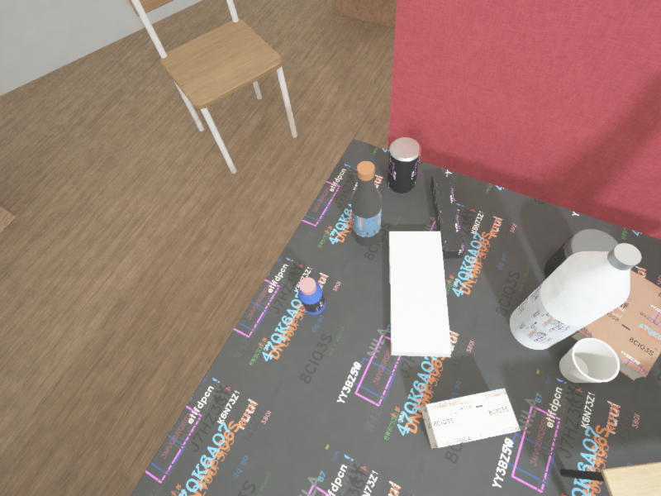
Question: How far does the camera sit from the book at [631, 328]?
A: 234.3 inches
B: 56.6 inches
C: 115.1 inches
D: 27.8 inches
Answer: D: 27.8 inches

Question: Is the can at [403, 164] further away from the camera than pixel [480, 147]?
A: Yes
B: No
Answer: B: No

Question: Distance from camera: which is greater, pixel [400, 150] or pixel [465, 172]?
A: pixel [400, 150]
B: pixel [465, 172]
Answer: B: pixel [465, 172]

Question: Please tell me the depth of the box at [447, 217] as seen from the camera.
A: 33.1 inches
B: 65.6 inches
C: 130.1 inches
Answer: A: 33.1 inches

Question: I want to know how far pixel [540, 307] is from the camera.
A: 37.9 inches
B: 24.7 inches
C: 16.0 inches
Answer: B: 24.7 inches

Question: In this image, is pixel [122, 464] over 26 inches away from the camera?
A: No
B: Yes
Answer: B: Yes

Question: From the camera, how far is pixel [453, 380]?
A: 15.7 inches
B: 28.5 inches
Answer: B: 28.5 inches

